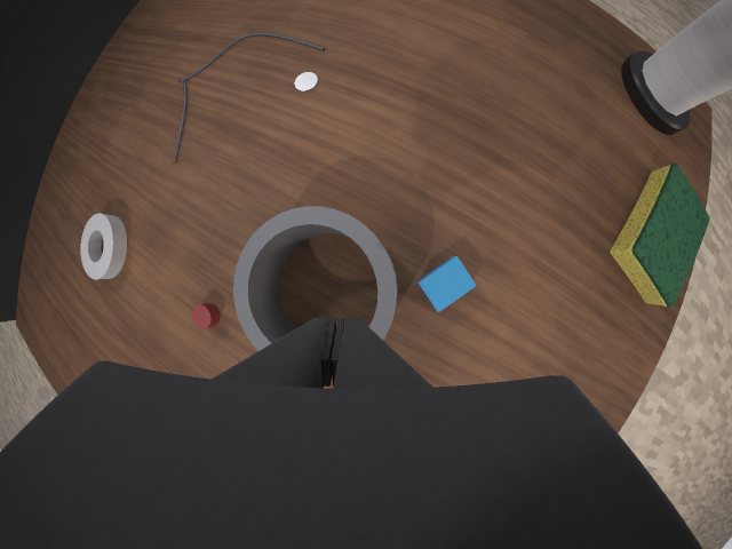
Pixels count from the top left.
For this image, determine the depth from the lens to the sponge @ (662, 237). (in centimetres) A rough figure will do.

15 centimetres.

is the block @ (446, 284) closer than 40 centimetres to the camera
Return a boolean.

True

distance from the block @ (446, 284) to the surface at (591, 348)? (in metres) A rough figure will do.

0.14 metres.

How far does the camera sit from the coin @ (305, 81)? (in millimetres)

211 millimetres.

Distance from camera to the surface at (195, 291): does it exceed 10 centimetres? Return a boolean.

True

